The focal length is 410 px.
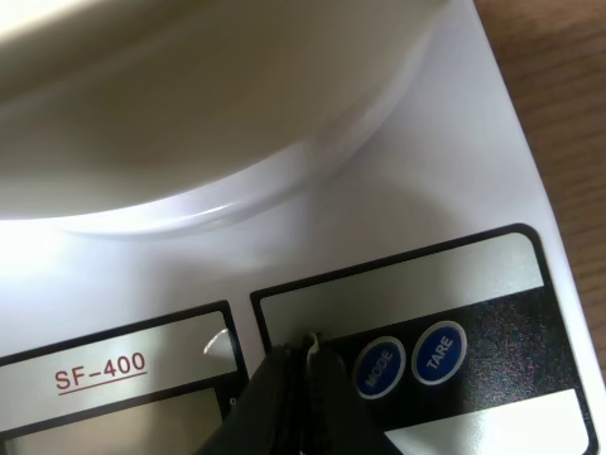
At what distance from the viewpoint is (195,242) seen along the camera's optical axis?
100mm

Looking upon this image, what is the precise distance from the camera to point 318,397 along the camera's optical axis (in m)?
0.073

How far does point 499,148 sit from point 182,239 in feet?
0.258

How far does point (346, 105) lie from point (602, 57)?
0.082 meters

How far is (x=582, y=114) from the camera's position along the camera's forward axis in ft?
0.378

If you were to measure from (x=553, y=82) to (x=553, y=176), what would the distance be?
28 mm

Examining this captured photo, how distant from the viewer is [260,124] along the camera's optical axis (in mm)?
96

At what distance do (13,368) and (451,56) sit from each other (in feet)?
0.430

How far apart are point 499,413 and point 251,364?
58mm

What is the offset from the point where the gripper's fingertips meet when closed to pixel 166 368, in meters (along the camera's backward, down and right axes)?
(-0.002, 0.000, -0.032)

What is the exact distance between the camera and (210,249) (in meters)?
0.100

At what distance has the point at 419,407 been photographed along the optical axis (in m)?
0.093

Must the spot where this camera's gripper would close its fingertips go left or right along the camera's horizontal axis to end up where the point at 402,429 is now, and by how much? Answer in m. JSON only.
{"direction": "right", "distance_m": 0.023}

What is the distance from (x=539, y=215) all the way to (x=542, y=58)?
5.6 cm

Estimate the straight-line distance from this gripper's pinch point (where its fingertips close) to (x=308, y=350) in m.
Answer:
0.006

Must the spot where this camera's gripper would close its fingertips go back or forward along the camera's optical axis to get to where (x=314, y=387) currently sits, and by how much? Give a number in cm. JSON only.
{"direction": "back", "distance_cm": 1.9}

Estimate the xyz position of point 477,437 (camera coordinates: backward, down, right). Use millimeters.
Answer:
(-92, 48, 40)

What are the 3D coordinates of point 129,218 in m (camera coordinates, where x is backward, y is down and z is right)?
(-0.099, -0.002, -0.042)

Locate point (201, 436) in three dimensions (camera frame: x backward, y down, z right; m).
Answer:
(-0.096, 0.049, -0.024)

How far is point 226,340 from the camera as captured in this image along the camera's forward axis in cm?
9.7

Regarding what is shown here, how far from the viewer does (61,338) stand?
0.100 metres

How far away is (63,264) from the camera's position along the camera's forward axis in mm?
102
